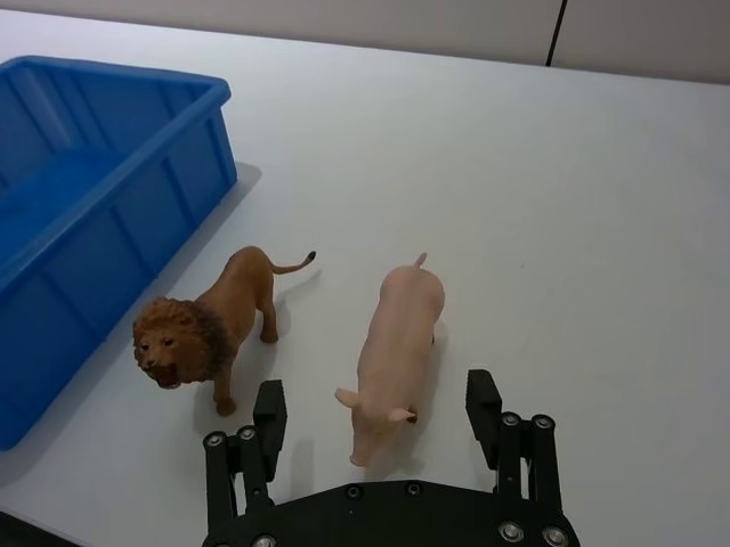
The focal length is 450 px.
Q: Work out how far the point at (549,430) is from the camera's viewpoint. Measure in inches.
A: around 6 inches
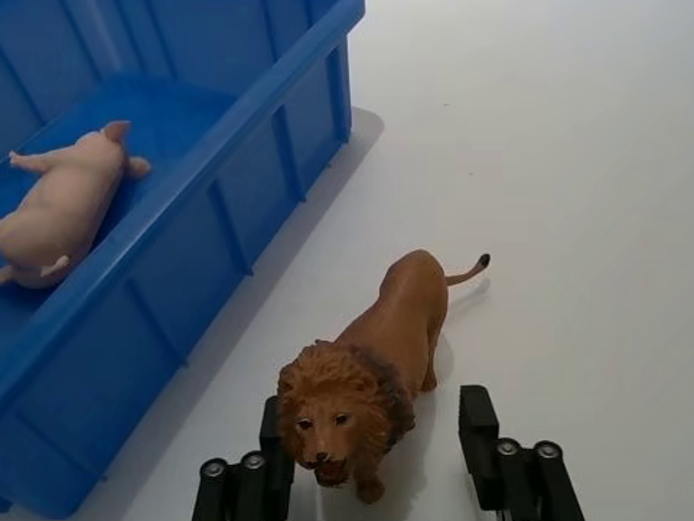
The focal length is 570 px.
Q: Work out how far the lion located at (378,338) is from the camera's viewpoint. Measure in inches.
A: around 6 inches
